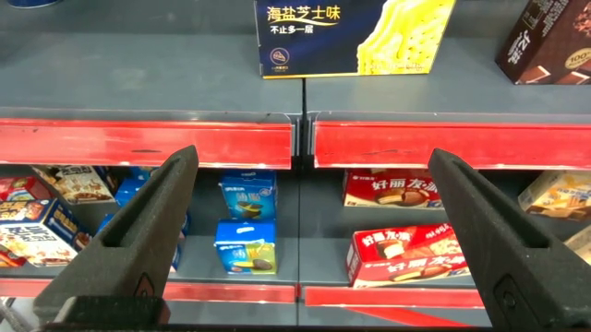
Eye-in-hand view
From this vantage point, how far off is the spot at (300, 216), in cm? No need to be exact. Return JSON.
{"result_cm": 66}
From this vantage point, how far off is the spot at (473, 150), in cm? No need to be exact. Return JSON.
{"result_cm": 26}
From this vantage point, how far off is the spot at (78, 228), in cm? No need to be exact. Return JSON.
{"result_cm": 56}
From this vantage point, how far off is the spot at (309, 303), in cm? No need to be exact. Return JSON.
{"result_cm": 60}
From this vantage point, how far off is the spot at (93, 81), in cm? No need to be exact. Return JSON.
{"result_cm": 29}
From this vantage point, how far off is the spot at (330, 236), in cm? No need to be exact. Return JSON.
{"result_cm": 63}
